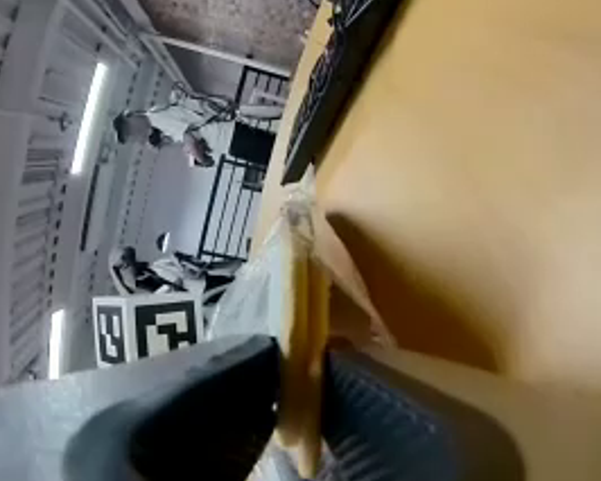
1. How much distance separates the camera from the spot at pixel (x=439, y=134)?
15.4 cm
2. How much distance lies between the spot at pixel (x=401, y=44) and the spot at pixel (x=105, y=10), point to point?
424.0 cm
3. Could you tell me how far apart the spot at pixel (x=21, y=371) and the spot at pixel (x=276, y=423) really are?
542.9 cm
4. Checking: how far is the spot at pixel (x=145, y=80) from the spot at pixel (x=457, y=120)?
575.8 cm
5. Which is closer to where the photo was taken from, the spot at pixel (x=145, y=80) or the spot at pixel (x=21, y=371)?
the spot at pixel (x=21, y=371)
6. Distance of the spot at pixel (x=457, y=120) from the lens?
14.1 cm
